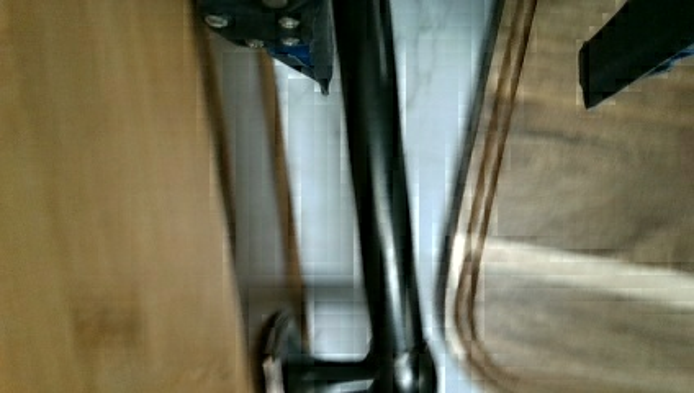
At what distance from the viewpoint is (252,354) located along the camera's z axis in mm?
155

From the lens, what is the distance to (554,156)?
247 millimetres

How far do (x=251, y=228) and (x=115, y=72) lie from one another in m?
0.064

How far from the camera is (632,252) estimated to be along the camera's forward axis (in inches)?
9.90

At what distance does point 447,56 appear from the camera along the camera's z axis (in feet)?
0.841

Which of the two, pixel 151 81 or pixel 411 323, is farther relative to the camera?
pixel 411 323

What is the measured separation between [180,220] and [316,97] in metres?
0.134

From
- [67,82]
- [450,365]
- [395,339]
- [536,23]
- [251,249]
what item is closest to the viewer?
[67,82]

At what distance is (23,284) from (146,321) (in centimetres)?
3.6

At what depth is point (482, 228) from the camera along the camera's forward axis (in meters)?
0.252

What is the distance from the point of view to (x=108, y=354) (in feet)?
0.481

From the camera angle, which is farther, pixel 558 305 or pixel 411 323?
pixel 558 305

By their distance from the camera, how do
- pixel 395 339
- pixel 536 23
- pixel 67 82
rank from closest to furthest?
pixel 67 82, pixel 395 339, pixel 536 23

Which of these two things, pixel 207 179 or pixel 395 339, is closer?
pixel 207 179

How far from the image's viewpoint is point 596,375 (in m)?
0.261

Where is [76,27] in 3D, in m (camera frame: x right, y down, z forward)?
(-0.074, -0.044, 0.135)

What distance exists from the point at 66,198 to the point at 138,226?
0.021 meters

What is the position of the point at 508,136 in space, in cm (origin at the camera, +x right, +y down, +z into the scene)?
(7.5, -2.7, 24.6)

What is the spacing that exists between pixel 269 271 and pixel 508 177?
127 mm

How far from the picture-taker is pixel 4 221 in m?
0.141

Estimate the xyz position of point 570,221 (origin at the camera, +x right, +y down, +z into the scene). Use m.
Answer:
(0.107, 0.015, 0.250)

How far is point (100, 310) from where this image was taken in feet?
0.475

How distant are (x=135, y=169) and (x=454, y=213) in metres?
0.167
